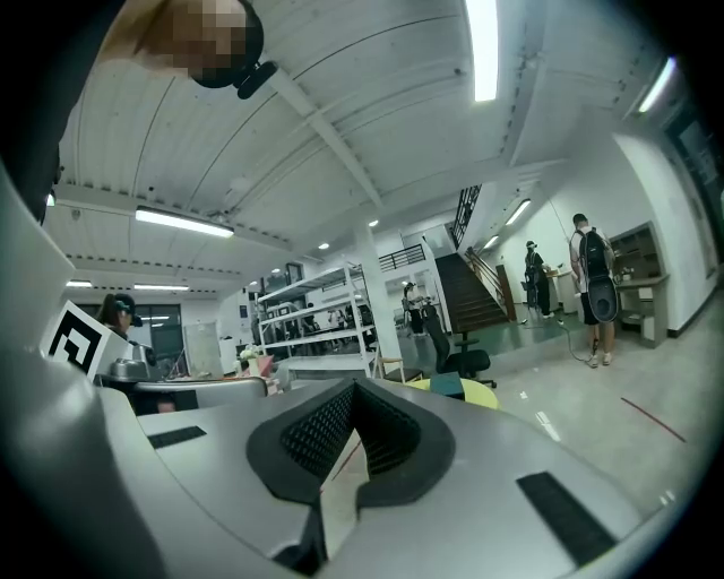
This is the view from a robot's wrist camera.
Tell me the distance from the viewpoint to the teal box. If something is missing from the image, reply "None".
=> 66 cm.
